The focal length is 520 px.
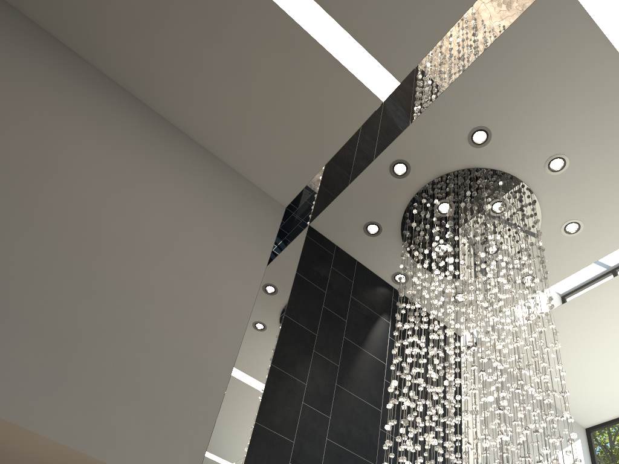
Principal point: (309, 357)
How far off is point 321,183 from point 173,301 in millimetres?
1988

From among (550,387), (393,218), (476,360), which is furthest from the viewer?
(550,387)

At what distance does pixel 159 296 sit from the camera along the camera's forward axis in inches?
152

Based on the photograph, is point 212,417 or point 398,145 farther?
point 398,145

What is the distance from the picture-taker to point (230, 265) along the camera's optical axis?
444cm

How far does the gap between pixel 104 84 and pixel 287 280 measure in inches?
89.0

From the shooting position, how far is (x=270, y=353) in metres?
4.29

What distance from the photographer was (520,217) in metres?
4.90

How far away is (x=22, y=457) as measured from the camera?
327cm

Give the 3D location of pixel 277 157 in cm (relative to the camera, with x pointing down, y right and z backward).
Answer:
(-186, -30, -485)

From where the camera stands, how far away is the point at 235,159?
4.94 m

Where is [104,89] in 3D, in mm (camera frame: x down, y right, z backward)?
(-2268, -1739, -4418)

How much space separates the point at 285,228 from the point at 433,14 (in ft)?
7.03

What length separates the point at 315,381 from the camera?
4472 millimetres

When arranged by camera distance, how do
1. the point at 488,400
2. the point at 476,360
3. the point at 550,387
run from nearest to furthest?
the point at 488,400
the point at 476,360
the point at 550,387

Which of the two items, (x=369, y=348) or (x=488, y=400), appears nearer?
(x=488, y=400)

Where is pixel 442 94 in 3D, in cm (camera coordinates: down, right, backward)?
(-210, 107, -417)

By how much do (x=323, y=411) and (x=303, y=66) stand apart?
2.80m

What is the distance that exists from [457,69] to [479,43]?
225mm

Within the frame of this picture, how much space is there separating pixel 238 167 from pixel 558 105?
279 centimetres

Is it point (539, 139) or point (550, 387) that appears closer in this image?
point (539, 139)

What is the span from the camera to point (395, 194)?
16.2 feet

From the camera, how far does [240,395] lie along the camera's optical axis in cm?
393
